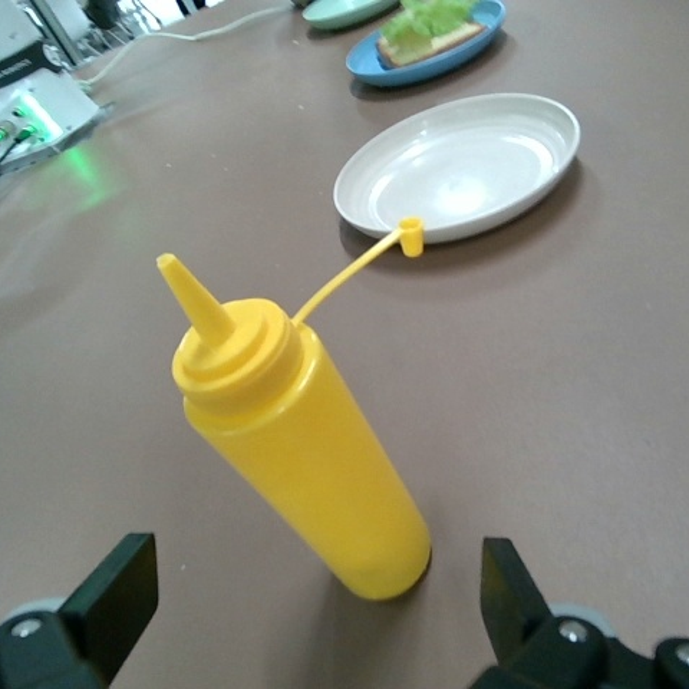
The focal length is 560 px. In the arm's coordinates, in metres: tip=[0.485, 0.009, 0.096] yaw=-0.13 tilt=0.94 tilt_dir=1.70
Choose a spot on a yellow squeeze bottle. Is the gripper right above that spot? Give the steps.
Yellow squeeze bottle: at (269, 401)
Spot straight below the gripper: (415, 645)
Offset right in the image ≈ -0.002 m
Offset up in the image ≈ 0.027 m
Image right, in the arm's axes = (cos(yaw), sin(yaw)) = (cos(-0.13), sin(-0.13)) = (0.992, -0.130)
Image up, in the arm's axes = (-sin(yaw), cos(yaw)) = (0.130, 0.992)
Move = offset right * image right + offset up * image up = -0.002 * (0.992, -0.130) + 0.027 * (0.130, 0.992) = (0.002, 0.027) m
New position = tip + move = (0.485, 0.009) + (0.002, 0.027) = (0.487, 0.036) m
Length of the move = sqrt(0.002^2 + 0.027^2) = 0.027 m
Lined up (within 0.02 m)? 0.027 >= 0.02, so no
